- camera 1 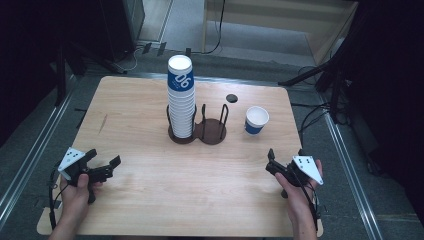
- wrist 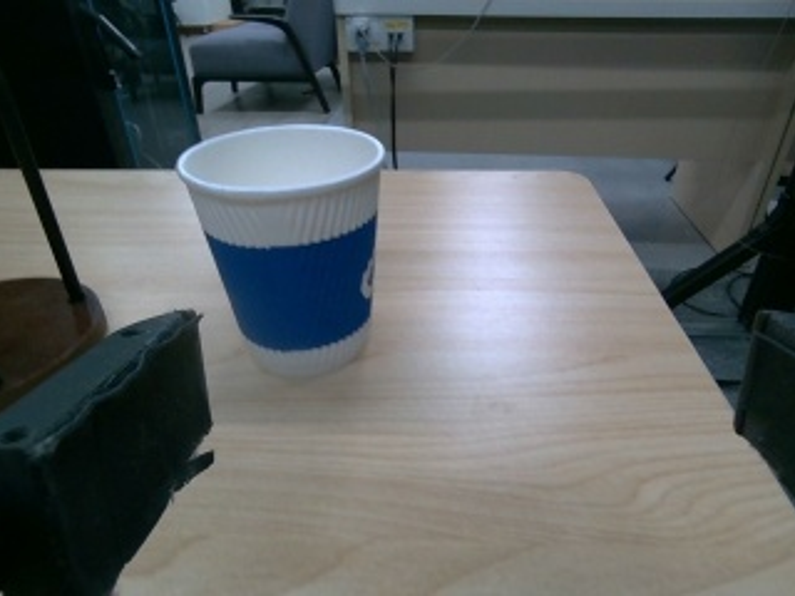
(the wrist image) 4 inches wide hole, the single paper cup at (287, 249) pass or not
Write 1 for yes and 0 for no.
1
